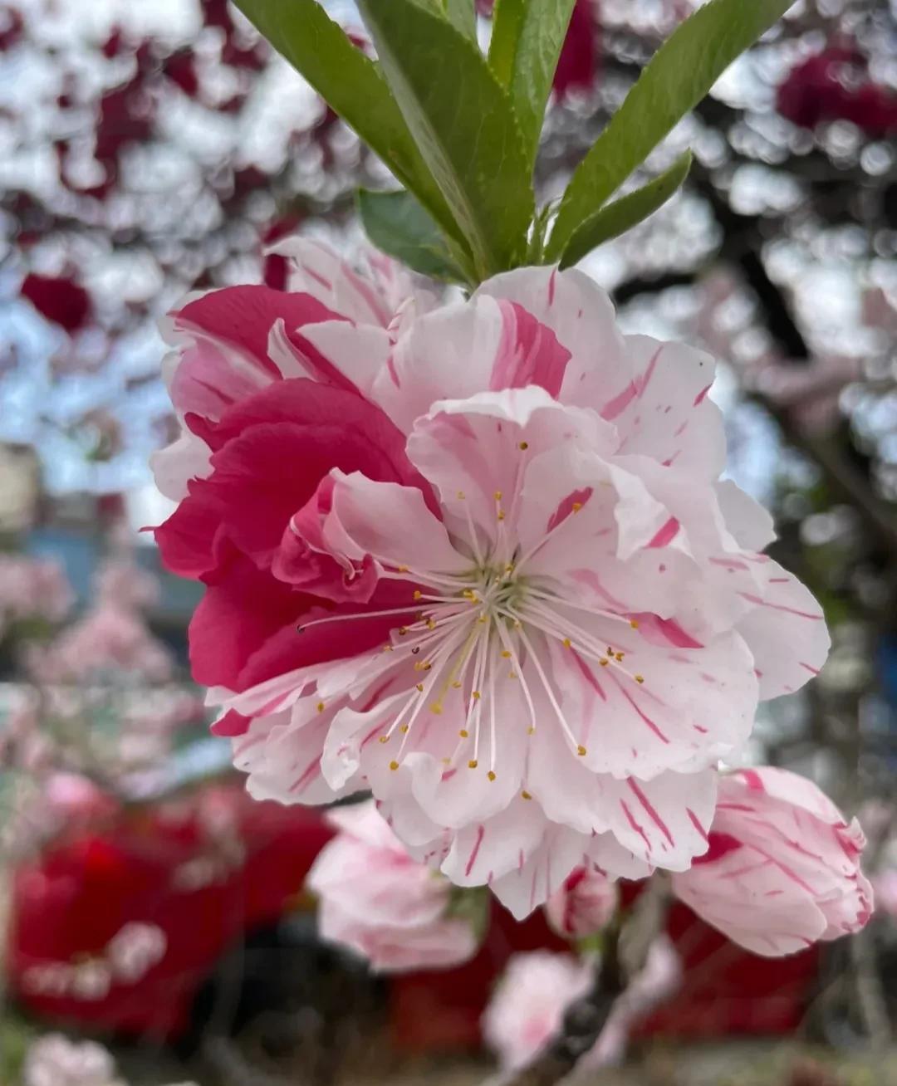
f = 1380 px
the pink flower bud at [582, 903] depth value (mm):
112
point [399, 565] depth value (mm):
98
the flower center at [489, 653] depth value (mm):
104
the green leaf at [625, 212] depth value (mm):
95
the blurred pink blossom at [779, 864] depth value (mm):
101
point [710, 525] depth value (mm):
87
